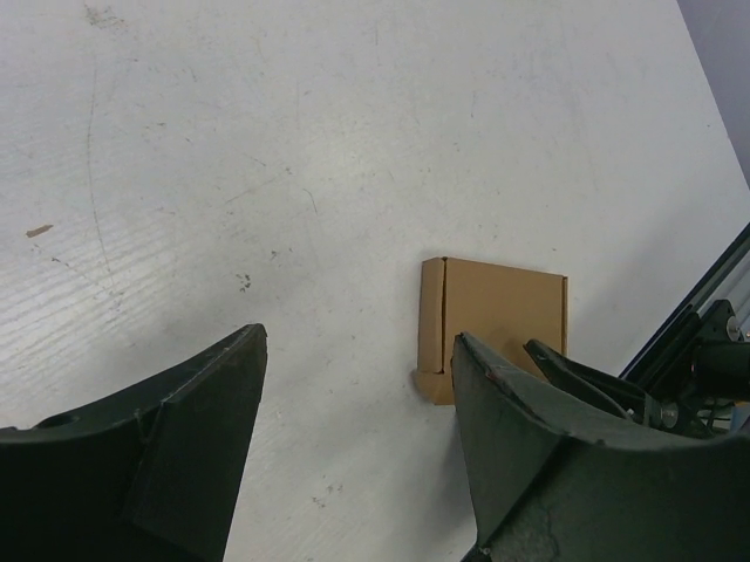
Looking at the image, does the box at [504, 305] sit to the right of the end effector? Reply YES or NO. YES.
How far must I push the gripper forward so the fingertips line up with the box? Measure in m. A rough figure will do. 0.13
